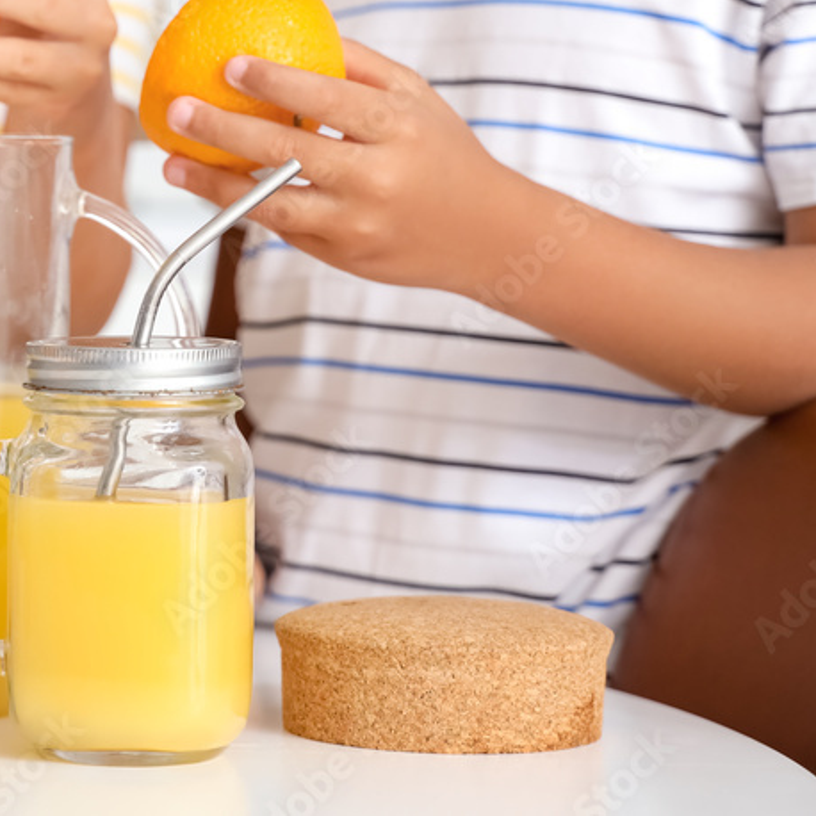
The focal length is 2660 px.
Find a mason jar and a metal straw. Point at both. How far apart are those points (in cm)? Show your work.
Mason jar: pixel (116, 551), depth: about 80.7 cm
Metal straw: pixel (157, 300), depth: about 81.5 cm
Offset across the image: about 7.7 cm
Depth offset = 81.5 - 80.7 = 0.8 cm
Total distance = sqrt(offset across the image^2 + depth offset^2) = sqrt(7.7^2 + 0.8^2) = 7.7 cm
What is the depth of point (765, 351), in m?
1.04
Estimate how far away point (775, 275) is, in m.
1.04
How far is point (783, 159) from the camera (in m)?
1.09
